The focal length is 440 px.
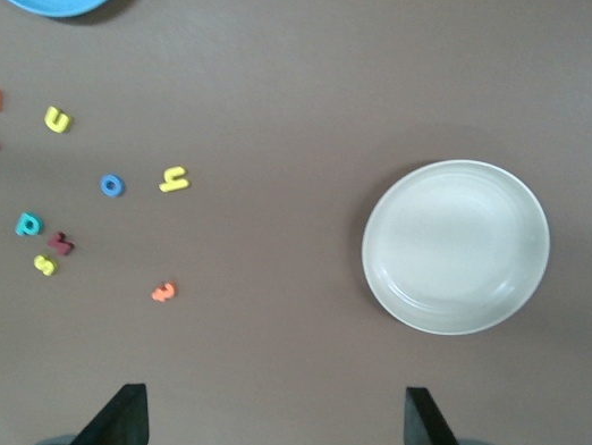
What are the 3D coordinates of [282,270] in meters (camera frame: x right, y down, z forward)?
(-0.015, 0.058, 0.528)

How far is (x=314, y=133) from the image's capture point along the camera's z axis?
0.486 metres

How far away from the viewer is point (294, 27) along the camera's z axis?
0.465m

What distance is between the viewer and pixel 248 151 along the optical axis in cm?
50.1

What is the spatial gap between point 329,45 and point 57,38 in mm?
304

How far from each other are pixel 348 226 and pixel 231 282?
15.9 cm

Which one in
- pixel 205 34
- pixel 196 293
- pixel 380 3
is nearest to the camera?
pixel 380 3

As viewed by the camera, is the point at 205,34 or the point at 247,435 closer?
the point at 205,34

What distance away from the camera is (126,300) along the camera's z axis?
22.25 inches

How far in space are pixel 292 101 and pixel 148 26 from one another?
0.176 meters

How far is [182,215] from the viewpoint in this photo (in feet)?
1.734

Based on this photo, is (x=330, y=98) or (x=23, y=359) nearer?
(x=330, y=98)

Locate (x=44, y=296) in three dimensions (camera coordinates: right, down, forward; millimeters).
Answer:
(-330, 98, 579)

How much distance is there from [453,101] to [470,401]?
14.27 inches

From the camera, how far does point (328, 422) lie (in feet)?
1.861

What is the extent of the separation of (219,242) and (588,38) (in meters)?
0.446

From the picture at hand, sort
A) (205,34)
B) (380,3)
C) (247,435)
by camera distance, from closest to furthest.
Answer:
1. (380,3)
2. (205,34)
3. (247,435)

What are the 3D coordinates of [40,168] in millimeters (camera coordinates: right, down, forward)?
(-309, -65, 538)

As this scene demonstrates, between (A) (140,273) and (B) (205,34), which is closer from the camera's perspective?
(B) (205,34)

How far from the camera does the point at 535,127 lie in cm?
45.4

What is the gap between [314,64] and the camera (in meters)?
0.470

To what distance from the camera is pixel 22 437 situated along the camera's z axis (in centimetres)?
64.0

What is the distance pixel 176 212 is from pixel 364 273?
0.233 meters
